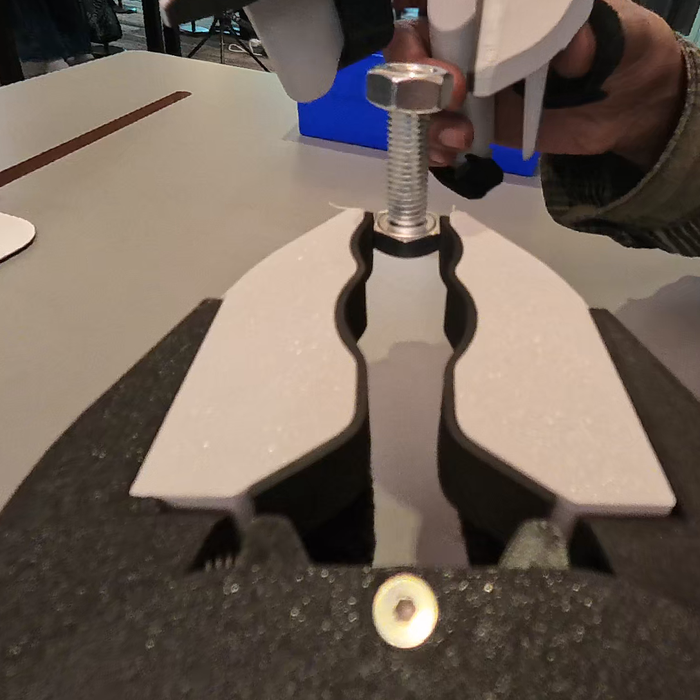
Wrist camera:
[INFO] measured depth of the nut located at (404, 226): 12.1 cm
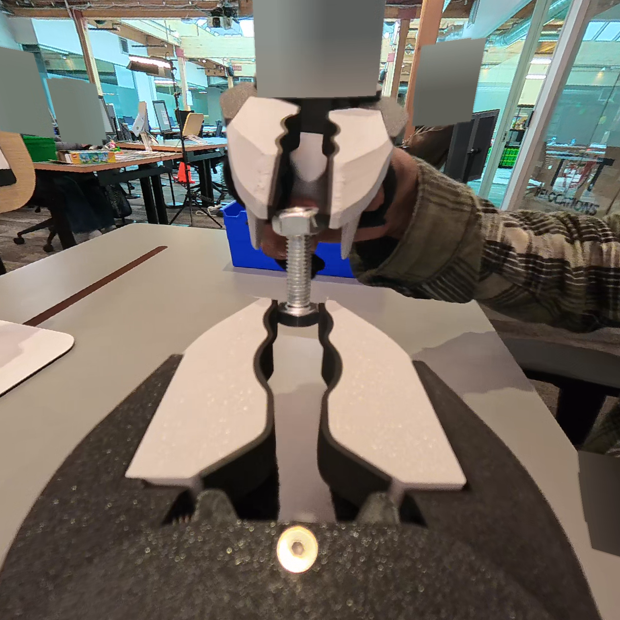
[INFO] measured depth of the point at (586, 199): 300.0 cm
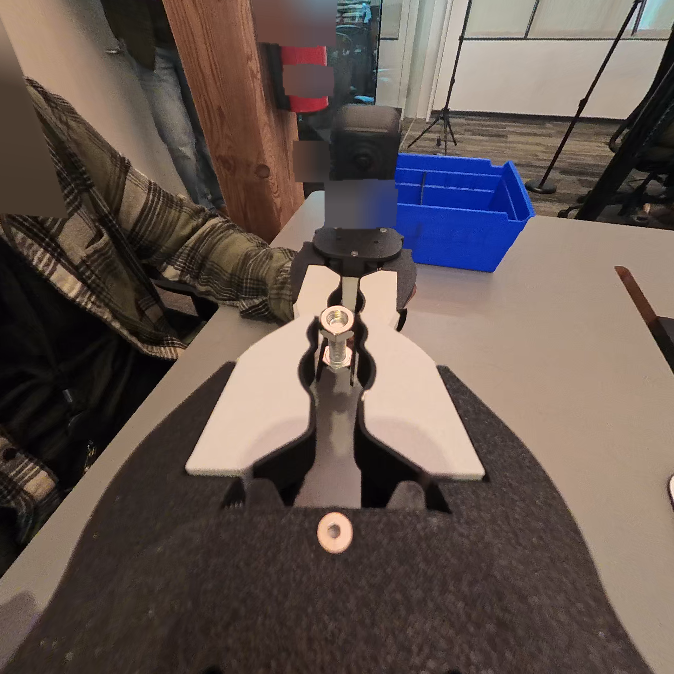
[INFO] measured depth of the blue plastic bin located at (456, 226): 40.6 cm
